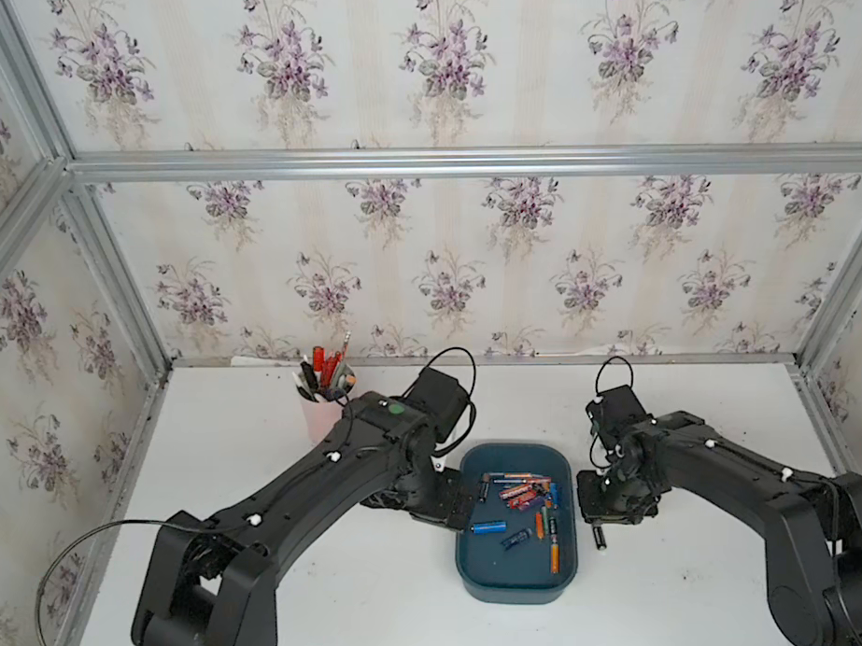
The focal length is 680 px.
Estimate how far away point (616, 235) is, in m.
1.09
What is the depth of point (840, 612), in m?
0.53
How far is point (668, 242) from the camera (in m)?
1.10
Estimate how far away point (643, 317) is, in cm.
122.5
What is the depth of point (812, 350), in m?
1.24
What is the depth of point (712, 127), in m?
0.96
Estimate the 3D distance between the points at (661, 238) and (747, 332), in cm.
28.1
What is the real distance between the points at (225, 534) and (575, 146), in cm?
76.0
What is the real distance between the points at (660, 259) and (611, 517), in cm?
48.4
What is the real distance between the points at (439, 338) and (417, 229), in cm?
22.0
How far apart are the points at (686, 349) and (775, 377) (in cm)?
16.4
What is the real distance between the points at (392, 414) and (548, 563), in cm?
41.8
